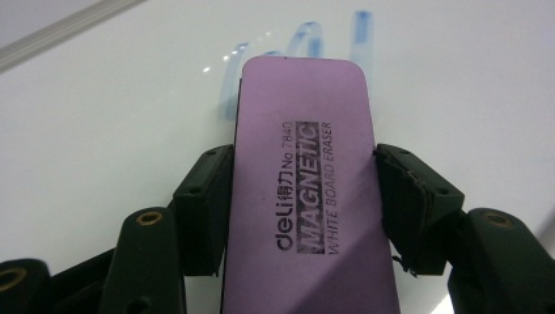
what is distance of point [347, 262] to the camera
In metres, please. 0.076 m.
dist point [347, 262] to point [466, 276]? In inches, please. 1.1 in.
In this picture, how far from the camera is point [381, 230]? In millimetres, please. 81 mm.
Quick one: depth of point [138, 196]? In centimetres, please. 12.6 cm.
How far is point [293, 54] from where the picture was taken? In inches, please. 6.2 in.
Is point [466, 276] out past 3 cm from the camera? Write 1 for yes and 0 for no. 1
